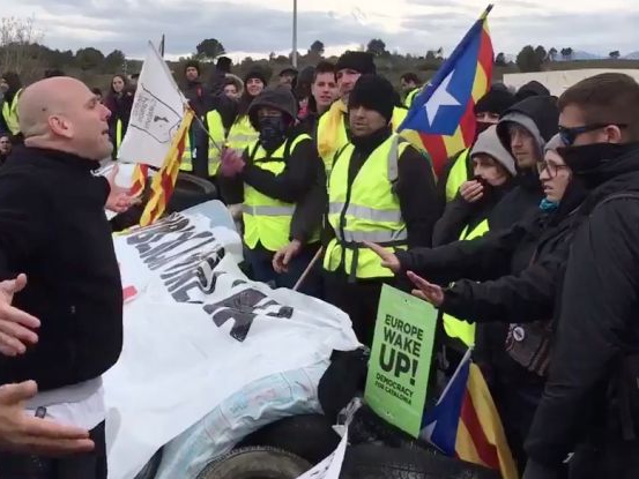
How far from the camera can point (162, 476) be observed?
11.8 feet

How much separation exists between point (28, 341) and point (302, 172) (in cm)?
347

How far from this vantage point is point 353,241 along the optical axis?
15.7ft

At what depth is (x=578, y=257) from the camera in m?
2.44

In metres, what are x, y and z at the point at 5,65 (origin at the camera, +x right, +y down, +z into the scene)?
(-10.52, -5.84, 31.42)

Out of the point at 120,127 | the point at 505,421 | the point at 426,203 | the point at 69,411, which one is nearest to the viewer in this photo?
the point at 69,411

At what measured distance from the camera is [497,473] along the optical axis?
10.6ft

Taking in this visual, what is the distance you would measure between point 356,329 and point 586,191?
2358 mm

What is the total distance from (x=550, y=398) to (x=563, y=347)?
0.14m

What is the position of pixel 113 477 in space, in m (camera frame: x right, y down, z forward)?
(-0.79, 0.91, 3.58)

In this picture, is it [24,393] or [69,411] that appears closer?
[24,393]

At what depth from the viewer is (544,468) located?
8.54 ft

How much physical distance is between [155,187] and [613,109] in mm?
4208

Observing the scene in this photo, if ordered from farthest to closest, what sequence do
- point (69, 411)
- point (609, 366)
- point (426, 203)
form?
1. point (426, 203)
2. point (69, 411)
3. point (609, 366)

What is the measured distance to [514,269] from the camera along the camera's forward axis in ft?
11.2

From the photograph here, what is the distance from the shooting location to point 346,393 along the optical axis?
3.53 m

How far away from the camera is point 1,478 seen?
111 inches

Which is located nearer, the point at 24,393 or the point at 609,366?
the point at 24,393

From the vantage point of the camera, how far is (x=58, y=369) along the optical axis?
9.20ft

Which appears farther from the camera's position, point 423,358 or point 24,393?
point 423,358

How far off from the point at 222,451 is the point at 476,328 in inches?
42.8

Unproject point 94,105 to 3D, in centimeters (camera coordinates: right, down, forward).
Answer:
(-71, -42, 295)

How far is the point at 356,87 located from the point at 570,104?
8.06ft
